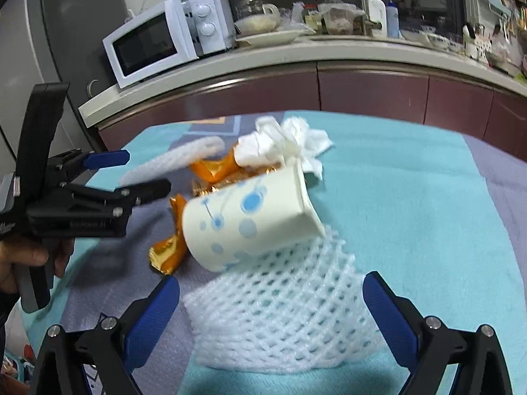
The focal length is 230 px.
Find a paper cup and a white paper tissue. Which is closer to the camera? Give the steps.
Paper cup: pixel (262, 214), depth ≈ 10.6 cm
White paper tissue: pixel (287, 142), depth ≈ 17.3 cm
Compare the depths: 10.6 < 17.3
Closer: paper cup
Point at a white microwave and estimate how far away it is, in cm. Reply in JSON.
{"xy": [176, 31], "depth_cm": 47.6}
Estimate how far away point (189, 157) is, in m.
0.195
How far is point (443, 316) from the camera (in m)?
0.102
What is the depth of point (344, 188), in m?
0.193
